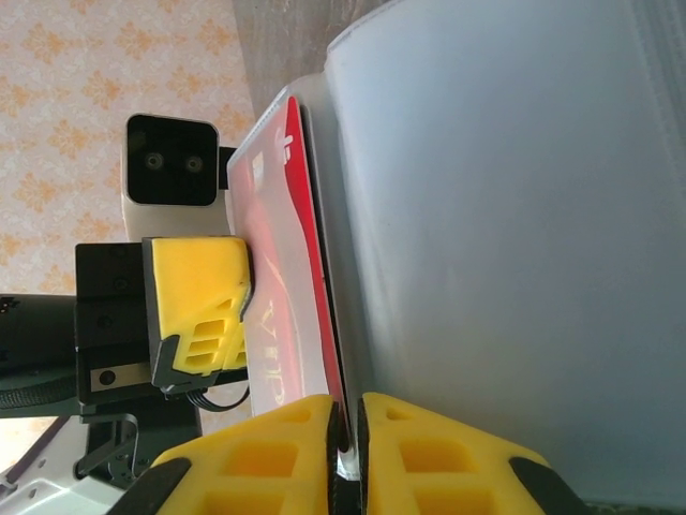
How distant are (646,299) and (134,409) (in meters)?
0.226

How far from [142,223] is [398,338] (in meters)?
0.153

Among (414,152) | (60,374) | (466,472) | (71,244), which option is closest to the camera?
(466,472)

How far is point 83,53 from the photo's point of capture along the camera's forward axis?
0.619 meters

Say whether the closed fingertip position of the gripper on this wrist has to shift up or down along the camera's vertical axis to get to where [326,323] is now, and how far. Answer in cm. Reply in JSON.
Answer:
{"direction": "up", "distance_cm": 1.9}

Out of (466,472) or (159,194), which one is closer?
(466,472)

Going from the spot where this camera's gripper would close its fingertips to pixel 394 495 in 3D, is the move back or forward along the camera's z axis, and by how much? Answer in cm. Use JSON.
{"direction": "back", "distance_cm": 3.8}

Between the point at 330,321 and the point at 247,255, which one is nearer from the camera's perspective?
the point at 330,321

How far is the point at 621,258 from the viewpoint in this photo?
0.226 feet

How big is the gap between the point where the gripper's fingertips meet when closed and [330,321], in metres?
0.020

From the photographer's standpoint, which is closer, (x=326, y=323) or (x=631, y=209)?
(x=631, y=209)

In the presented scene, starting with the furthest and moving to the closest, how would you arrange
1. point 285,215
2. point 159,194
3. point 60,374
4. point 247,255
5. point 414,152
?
1. point 60,374
2. point 159,194
3. point 247,255
4. point 285,215
5. point 414,152

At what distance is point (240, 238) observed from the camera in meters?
0.134

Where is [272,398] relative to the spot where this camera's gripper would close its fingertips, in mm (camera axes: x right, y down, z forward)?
(-23, 8, 31)

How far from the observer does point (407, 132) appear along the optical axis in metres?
0.087

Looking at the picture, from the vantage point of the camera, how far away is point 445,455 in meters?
0.070

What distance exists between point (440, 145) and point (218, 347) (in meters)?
0.109

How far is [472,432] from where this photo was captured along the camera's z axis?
7.1cm

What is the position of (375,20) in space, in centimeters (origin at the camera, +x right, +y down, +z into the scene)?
(0.6, -5.0, 9.0)

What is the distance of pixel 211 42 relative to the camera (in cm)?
67.0

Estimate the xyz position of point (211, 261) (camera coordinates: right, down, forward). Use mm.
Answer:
(-42, 2, 131)

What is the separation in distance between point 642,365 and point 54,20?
803 millimetres

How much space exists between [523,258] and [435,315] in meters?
0.021

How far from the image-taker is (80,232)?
63.0 cm

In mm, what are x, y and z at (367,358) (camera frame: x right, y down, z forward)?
(5, 24, 97)

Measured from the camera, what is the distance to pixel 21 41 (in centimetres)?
59.6

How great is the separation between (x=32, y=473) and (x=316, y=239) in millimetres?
299
